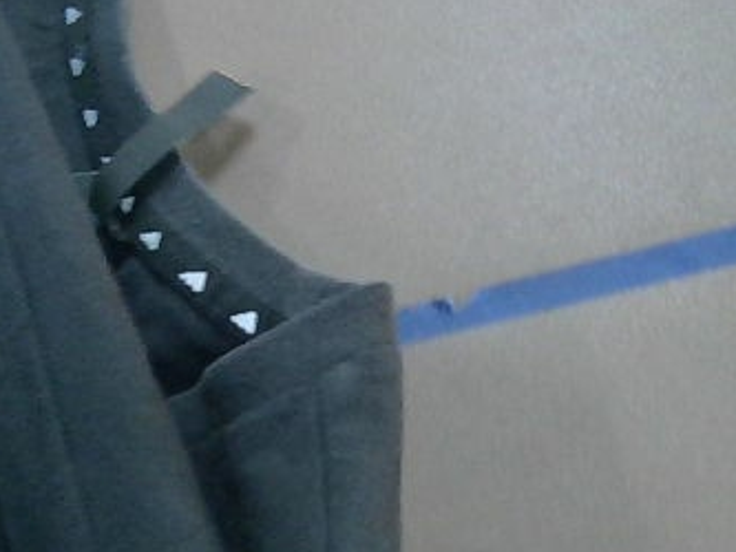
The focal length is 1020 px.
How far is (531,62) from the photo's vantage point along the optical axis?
11.03 inches

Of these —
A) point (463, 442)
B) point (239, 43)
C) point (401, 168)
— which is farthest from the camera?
point (239, 43)

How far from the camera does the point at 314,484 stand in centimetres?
18.7

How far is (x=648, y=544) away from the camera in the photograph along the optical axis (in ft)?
0.70

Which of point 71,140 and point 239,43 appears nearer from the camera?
point 71,140

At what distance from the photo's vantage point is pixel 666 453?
0.22 metres

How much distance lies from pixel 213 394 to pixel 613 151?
4.75 inches

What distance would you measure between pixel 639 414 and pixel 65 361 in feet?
0.41

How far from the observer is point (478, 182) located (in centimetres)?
26.4

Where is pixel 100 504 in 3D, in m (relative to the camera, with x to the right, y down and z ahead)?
(-0.050, 0.043, 0.187)

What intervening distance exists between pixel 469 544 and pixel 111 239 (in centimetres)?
11.2

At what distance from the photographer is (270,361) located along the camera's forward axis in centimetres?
20.6

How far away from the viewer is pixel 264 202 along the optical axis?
269mm

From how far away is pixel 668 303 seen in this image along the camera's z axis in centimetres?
24.1

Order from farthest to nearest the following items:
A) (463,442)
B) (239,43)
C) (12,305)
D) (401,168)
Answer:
(239,43)
(401,168)
(463,442)
(12,305)

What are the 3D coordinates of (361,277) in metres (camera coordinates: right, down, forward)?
(-0.002, 0.000, 0.255)

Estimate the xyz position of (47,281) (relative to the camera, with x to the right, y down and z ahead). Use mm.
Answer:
(-68, 1, 212)

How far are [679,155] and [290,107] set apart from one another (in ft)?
0.33

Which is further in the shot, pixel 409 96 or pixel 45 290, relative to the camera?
pixel 409 96

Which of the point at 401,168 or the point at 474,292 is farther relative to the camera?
the point at 401,168

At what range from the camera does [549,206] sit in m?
0.26

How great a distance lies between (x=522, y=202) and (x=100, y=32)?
128 mm
